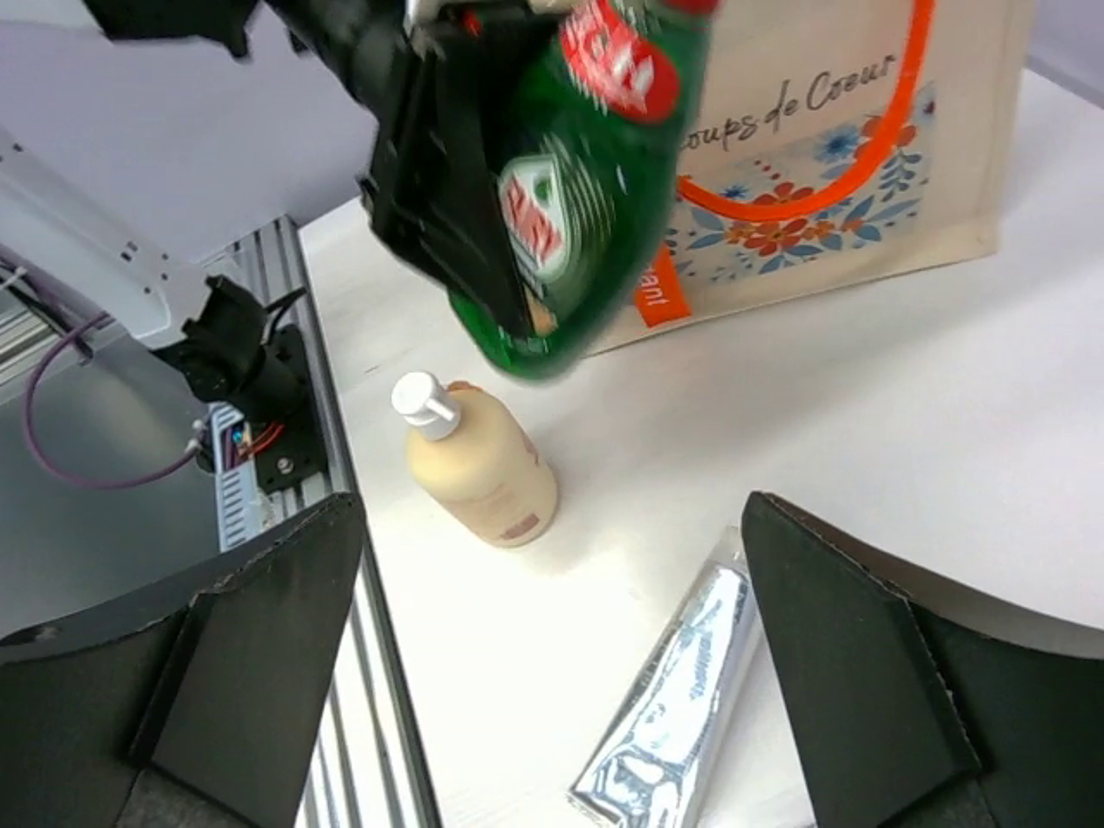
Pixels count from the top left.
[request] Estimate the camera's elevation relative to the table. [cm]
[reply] It's 45.7 cm up.
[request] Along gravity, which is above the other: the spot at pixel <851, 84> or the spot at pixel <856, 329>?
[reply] It's the spot at pixel <851, 84>.
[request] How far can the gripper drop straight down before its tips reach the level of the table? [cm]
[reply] The drop is 32.7 cm.
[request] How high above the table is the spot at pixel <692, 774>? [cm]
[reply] It's 1.8 cm up.
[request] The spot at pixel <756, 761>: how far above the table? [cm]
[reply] It's 0.0 cm up.
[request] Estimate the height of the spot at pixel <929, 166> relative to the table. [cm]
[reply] Its height is 9.5 cm.
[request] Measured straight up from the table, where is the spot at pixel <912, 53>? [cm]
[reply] It's 19.7 cm up.
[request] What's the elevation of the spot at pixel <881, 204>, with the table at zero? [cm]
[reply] It's 6.9 cm up.
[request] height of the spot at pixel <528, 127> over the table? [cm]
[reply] It's 30.6 cm up.
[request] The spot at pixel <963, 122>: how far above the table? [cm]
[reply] Its height is 12.1 cm.
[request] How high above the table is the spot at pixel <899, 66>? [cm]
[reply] Its height is 18.5 cm.
